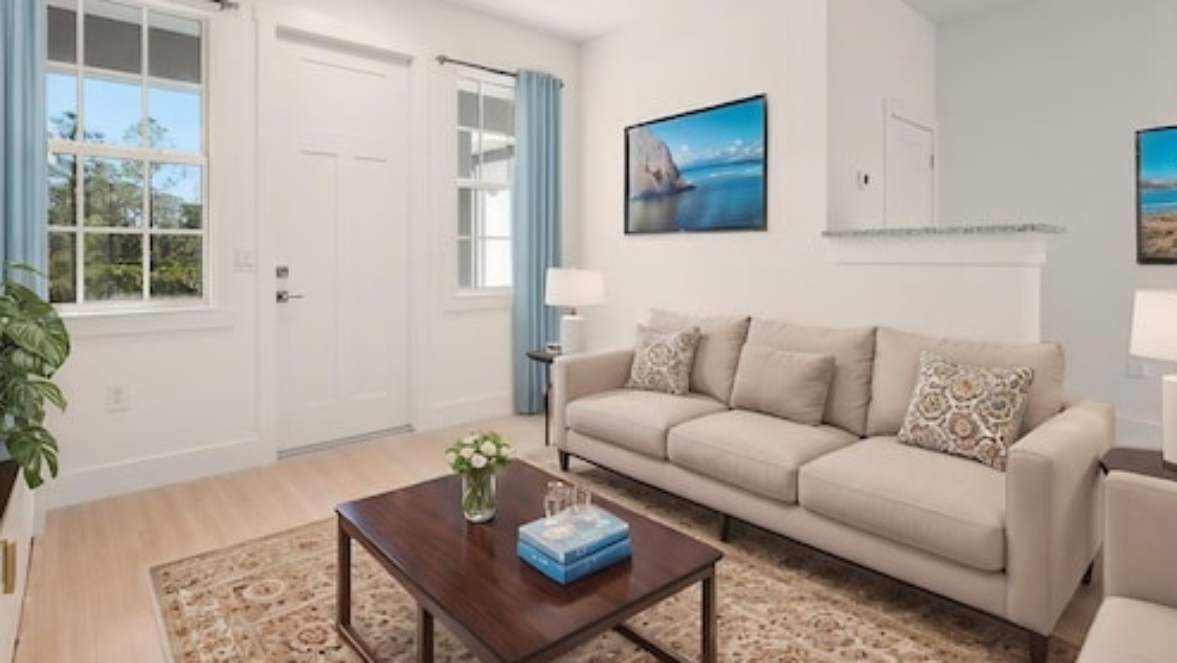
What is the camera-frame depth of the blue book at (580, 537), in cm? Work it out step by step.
Edge pixels: (518, 534), (628, 527)
Real size parallel to the image plane ≈ 29.8 cm
Size in the image = sqrt((628 - 518)^2 + (534 - 527)^2) = 110 px
Focal length ≈ 650 px
Depth = focal length * real size / size in the image = 650 * 29.8 / 110 = 176.1 cm
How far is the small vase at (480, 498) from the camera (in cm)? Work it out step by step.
Edge pixels: (479, 472), (479, 523)
Real size parallel to the image plane ≈ 15.7 cm
Size in the image = 523 - 472 = 51 px
Depth = focal length * real size / size in the image = 650 * 15.7 / 51 = 200.1 cm
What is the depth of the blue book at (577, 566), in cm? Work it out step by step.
Edge pixels: (518, 556), (631, 553)
Real size parallel to the image plane ≈ 29.8 cm
Size in the image = sqrt((631 - 518)^2 + (556 - 553)^2) = 113 px
Depth = focal length * real size / size in the image = 650 * 29.8 / 113 = 171.4 cm
